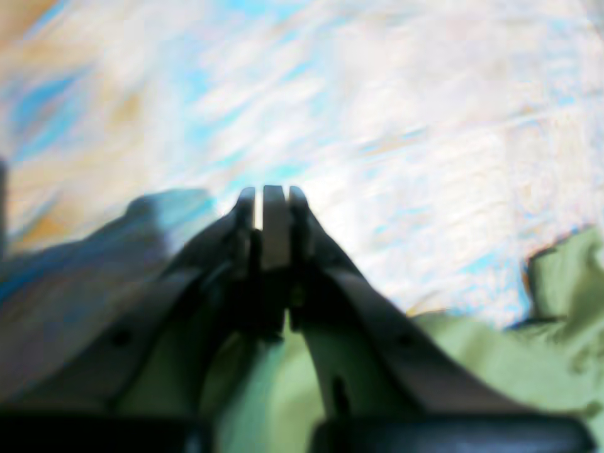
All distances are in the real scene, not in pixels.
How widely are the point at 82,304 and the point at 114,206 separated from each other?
0.04 m

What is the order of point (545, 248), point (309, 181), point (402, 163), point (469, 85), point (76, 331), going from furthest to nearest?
1. point (545, 248)
2. point (469, 85)
3. point (402, 163)
4. point (309, 181)
5. point (76, 331)

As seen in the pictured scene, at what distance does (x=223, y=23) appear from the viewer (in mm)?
149

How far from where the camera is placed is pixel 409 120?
22.5 centimetres

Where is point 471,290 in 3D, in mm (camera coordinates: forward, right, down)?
(265, 125, 48)

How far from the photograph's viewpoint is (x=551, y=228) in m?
0.35

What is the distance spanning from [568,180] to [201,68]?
1.276 ft

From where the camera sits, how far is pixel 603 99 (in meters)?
0.43

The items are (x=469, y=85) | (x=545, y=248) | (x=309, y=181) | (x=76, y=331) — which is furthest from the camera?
(x=545, y=248)

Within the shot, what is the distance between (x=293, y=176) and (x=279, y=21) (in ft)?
0.25

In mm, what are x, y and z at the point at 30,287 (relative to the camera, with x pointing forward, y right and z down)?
(109, -93, 21)

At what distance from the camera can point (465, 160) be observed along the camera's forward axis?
0.26m

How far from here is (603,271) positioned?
39.0 centimetres

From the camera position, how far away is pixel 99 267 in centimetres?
12.1

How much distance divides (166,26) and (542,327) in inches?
14.48

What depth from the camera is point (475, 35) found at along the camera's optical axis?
0.886ft

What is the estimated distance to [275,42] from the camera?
166 millimetres

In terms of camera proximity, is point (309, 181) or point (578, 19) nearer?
point (309, 181)

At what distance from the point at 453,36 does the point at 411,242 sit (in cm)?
15.2

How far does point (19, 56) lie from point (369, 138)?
165 mm

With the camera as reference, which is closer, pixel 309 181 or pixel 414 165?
pixel 309 181

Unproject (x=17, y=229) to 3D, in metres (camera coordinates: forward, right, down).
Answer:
(0.107, -0.097, 0.001)

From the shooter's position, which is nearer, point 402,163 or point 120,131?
point 120,131
